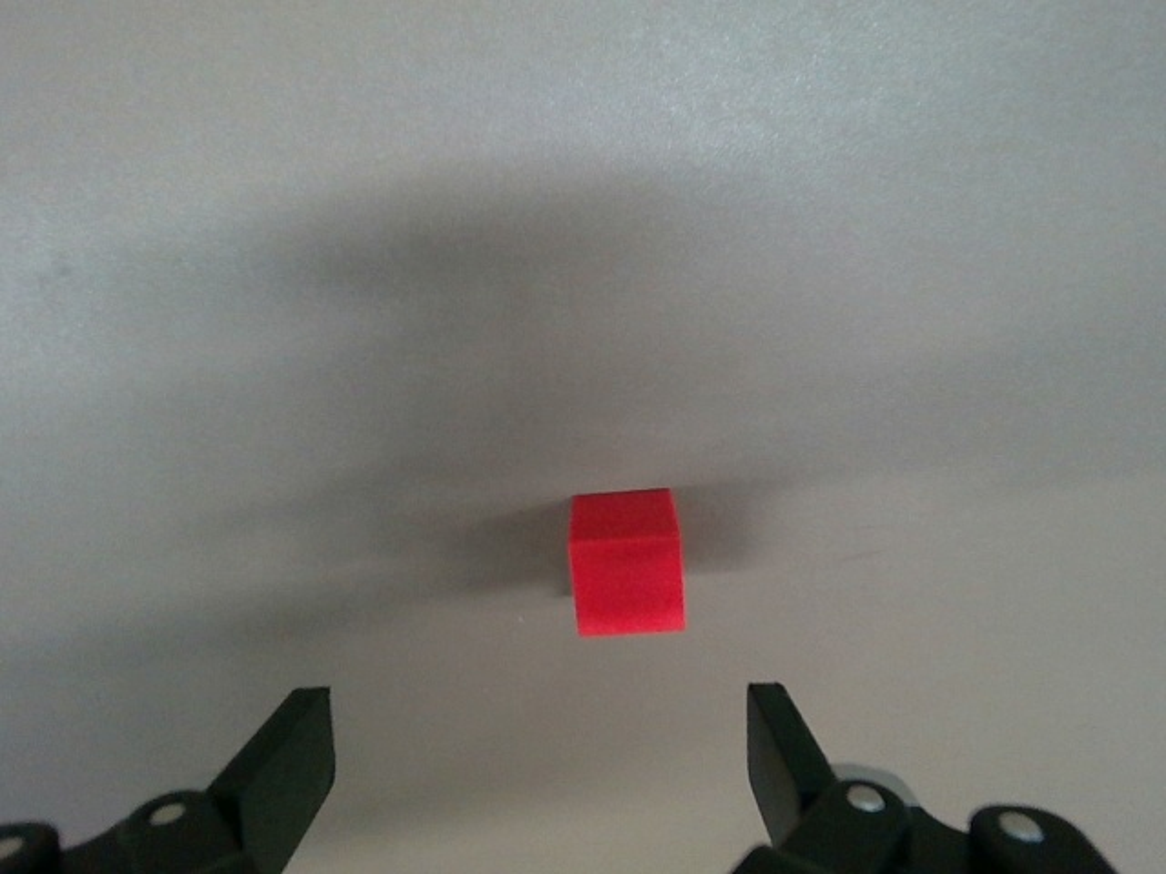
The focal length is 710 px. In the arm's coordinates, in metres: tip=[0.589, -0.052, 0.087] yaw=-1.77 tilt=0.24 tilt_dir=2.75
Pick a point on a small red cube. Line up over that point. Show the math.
Small red cube: pixel (629, 563)
Spot straight below the gripper: (565, 515)
Gap right in the picture: about 0.022 m
Gap up in the picture: about -0.001 m
Picture right, in the arm's axes = (cos(yaw), sin(yaw)) = (cos(-1.77), sin(-1.77)) = (-0.198, -0.980)
Picture up, in the arm's axes = (-sin(yaw), cos(yaw)) = (0.980, -0.198)
Move = gap right * picture right + gap up * picture up = 0.022 * (-0.198, -0.980) + (-0.001) * (0.980, -0.198) = (-0.005, -0.021) m
Target = tip + move = (0.589, -0.052) + (-0.005, -0.021) = (0.584, -0.073) m
Distance to move = sqrt((-0.005)^2 + (-0.021)^2) = 0.022 m
Already lined up (within 0.02 m)? 0.022 >= 0.02, so no
